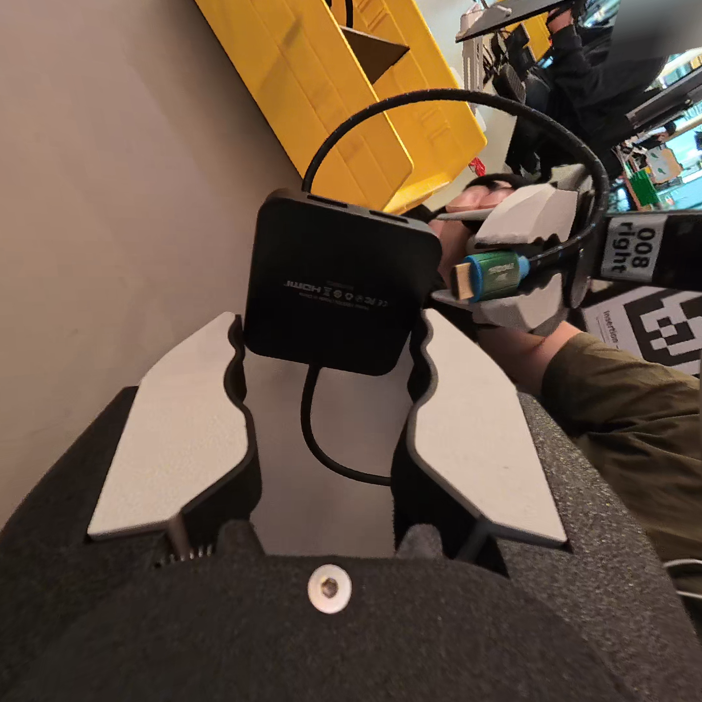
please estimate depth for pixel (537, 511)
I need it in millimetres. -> 66 mm.
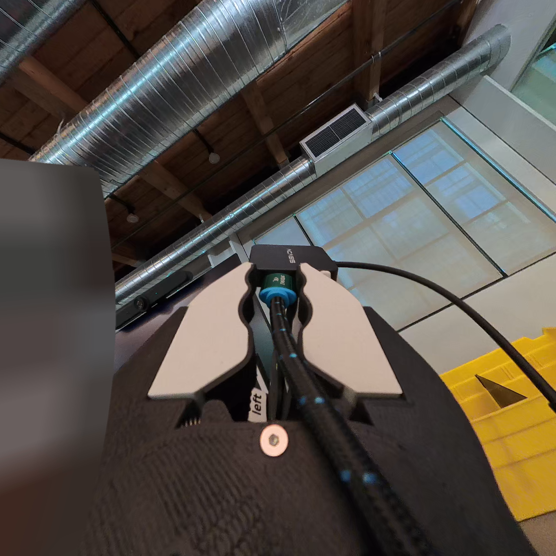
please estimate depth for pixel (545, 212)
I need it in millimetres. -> 2480 mm.
